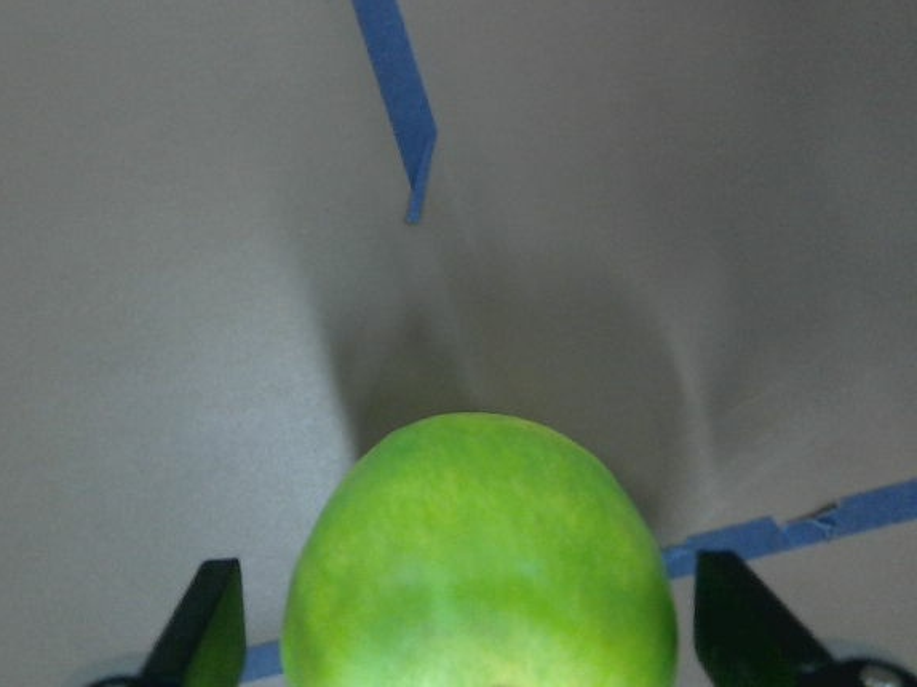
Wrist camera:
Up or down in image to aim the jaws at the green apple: up
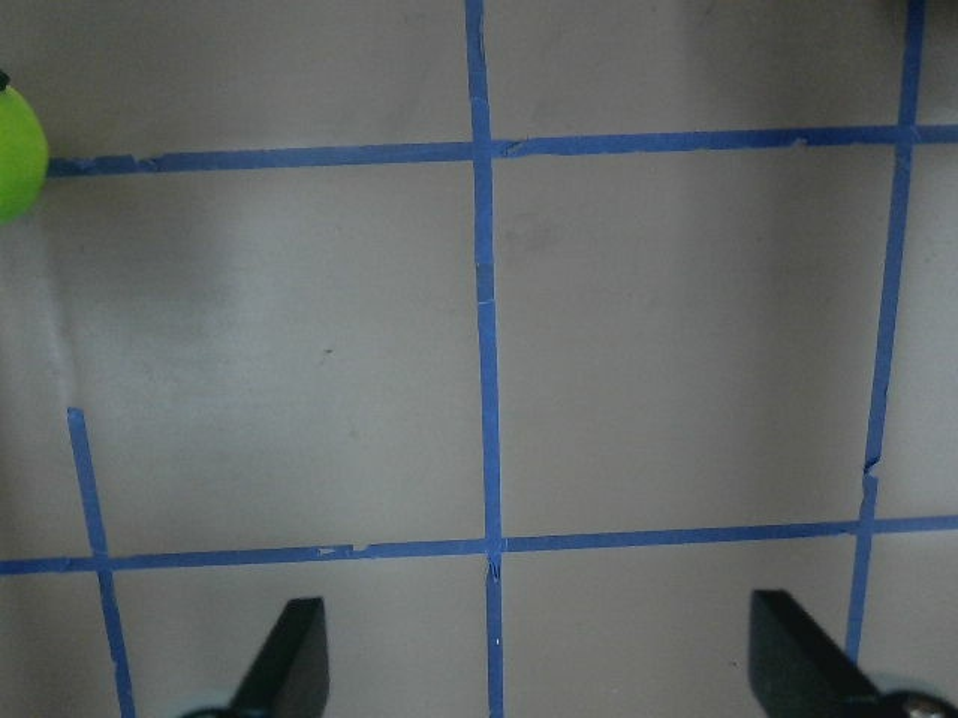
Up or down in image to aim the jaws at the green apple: up
